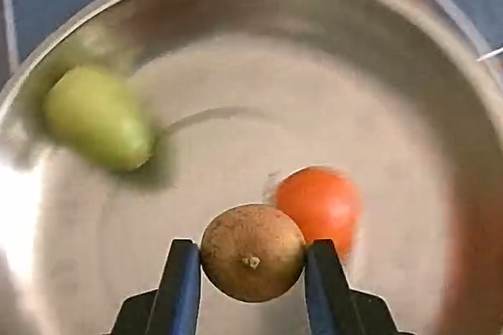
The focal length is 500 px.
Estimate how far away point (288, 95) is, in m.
0.211
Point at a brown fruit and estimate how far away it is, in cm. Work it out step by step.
Pixel: (254, 253)
Endpoints: (235, 207), (272, 300)
Apparent size = √((272 - 235)² + (300 - 207)²) = 100 px
True size ≈ 2.4 cm
Depth = focal length × true size / apparent size = 500 × 2.4 / 100 = 12.0 cm
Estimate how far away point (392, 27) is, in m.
0.186
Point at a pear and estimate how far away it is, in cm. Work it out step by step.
Pixel: (98, 118)
Endpoints: (81, 156), (129, 79)
Apparent size = √((129 - 81)² + (156 - 79)²) = 91 px
True size ≈ 3.7 cm
Depth = focal length × true size / apparent size = 500 × 3.7 / 91 = 20.3 cm
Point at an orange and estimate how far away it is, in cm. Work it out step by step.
Pixel: (319, 205)
Endpoints: (279, 182), (360, 226)
Apparent size = √((360 - 279)² + (226 - 182)²) = 92 px
True size ≈ 3.1 cm
Depth = focal length × true size / apparent size = 500 × 3.1 / 92 = 16.8 cm
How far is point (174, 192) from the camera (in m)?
0.205
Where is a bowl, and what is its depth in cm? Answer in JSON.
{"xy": [412, 25], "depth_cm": 18.0}
